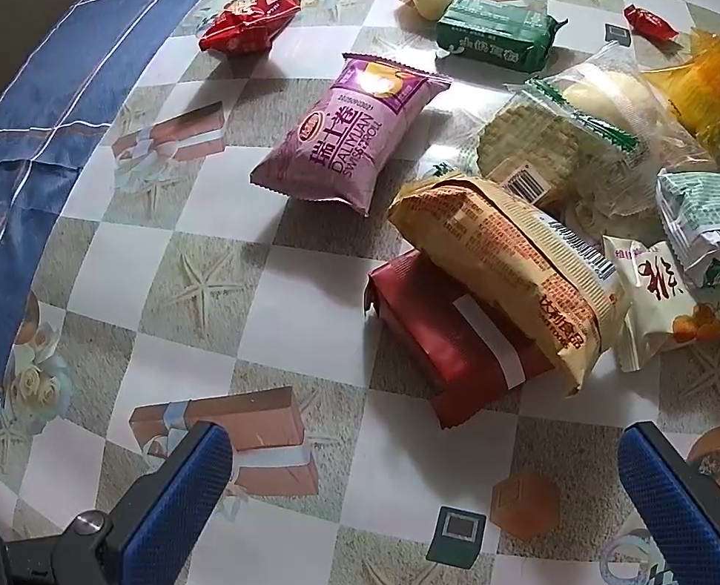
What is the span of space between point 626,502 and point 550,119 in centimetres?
17.9

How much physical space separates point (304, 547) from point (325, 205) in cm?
16.8

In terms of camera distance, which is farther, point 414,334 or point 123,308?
point 123,308

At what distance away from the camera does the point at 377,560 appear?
167 mm

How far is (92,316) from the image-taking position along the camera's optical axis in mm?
239

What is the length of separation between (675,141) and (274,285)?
0.719 feet

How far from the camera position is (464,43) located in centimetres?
25.3

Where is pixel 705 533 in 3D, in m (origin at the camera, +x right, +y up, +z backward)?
(0.061, -0.045, -0.056)

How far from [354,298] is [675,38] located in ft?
1.04

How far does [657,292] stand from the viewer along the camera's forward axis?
0.17 metres

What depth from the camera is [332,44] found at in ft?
0.95

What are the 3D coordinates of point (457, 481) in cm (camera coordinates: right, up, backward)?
(3.9, -7.9, -17.5)

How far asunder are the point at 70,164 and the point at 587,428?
0.38 metres

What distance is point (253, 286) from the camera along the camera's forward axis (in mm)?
226

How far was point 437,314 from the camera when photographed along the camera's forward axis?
17.6 centimetres

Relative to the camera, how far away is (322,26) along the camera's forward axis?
0.30 meters

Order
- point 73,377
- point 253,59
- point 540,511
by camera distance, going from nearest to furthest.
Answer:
1. point 540,511
2. point 73,377
3. point 253,59

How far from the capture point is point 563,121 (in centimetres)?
18.6

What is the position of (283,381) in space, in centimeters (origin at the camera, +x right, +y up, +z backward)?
(-3.6, -4.1, -20.6)

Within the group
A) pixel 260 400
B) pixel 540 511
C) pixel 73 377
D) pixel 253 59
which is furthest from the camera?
pixel 253 59

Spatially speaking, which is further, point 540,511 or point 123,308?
point 123,308

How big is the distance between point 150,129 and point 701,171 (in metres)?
0.35

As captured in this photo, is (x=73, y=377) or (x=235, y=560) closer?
(x=235, y=560)
